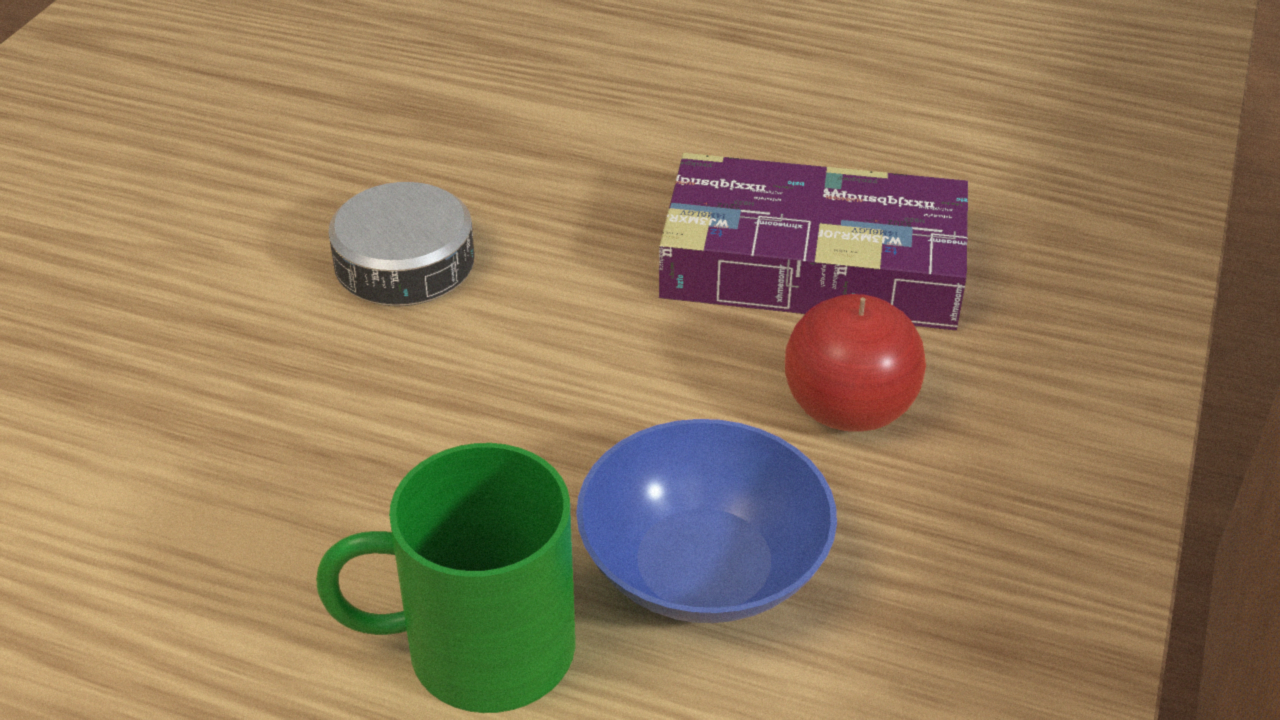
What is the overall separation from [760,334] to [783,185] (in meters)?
0.100

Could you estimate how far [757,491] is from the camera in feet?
2.644

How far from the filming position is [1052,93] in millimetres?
1109

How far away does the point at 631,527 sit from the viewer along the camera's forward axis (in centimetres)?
79.5

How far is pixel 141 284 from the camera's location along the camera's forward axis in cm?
95.0

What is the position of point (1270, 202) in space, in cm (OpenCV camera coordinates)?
(82.0, -20.5, 204.9)

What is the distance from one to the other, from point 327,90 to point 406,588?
522 mm

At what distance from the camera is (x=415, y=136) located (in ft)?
3.499

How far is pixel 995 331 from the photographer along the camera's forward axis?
0.921 meters

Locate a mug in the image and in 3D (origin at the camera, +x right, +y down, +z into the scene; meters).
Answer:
(474, 615), at (-0.071, 0.109, 0.675)

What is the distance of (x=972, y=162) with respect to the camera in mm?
1047

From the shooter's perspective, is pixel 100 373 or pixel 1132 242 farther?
pixel 1132 242

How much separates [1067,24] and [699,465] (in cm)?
55.8

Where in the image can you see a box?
(814, 238)

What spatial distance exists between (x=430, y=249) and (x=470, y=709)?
302mm

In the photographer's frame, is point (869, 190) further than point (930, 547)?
Yes

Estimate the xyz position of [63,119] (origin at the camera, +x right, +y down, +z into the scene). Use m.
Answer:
(-0.395, -0.165, 1.080)

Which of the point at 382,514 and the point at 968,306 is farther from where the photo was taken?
the point at 968,306

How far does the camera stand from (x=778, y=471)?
0.800m
